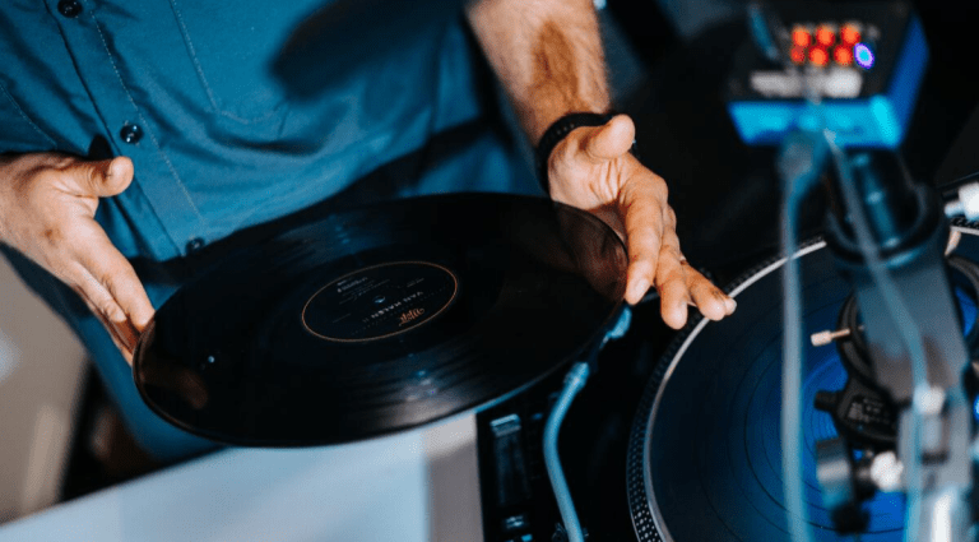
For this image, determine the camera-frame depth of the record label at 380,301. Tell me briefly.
The record label at 380,301 sits about 78 centimetres away.
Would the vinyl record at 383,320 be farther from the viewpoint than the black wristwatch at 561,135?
no
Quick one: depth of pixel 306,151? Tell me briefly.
Approximately 104 centimetres.
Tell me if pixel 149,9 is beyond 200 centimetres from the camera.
no
